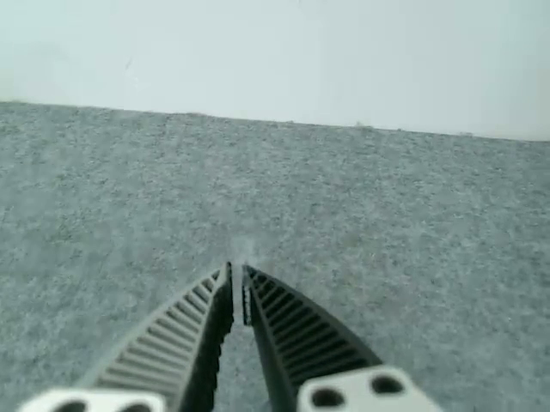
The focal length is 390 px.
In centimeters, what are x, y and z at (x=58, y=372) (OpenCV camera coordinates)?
(-9.4, 7.8, 17.7)

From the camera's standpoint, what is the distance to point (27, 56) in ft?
0.946

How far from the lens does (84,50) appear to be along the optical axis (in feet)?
0.938

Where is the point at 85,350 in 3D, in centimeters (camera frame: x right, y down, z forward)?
(-8.5, 7.1, 18.5)

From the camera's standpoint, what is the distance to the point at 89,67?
0.293 metres

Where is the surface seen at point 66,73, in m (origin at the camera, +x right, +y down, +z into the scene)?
(-0.150, -0.096, 0.295)

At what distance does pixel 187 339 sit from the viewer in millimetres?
89

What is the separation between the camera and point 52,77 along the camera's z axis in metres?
0.296

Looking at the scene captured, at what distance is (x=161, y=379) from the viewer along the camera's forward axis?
7.7 cm

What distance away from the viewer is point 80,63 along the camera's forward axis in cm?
29.2

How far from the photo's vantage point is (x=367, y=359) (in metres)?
0.080

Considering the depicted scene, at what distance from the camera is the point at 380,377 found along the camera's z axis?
7.2 centimetres
